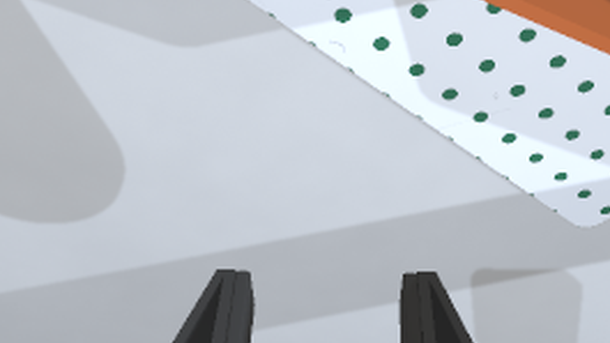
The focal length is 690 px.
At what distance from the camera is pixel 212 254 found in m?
0.322

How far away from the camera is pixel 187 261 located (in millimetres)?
327

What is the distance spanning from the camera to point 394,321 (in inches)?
14.46

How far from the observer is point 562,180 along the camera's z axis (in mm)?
279

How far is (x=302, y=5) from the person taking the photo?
0.718 ft

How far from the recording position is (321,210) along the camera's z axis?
0.298 meters

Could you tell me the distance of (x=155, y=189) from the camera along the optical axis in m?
0.289
